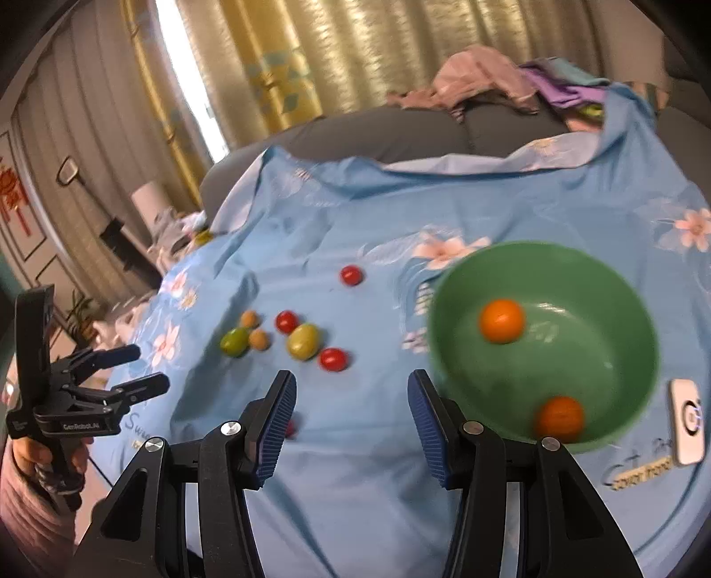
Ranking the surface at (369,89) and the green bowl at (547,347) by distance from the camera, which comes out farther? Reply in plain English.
Probably the surface at (369,89).
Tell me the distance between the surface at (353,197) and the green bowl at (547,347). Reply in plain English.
Close to 51.7 cm.
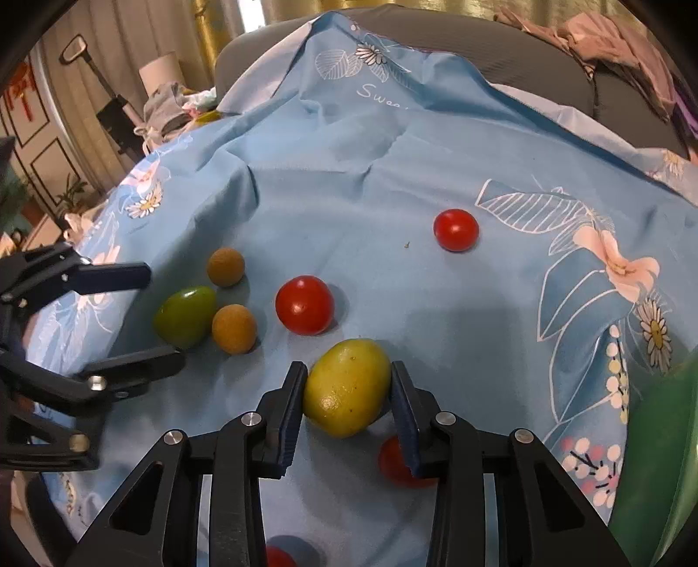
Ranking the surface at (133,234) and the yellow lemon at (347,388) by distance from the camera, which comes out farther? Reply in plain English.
Probably the surface at (133,234).
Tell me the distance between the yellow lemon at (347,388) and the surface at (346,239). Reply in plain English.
Close to 11.4 cm.
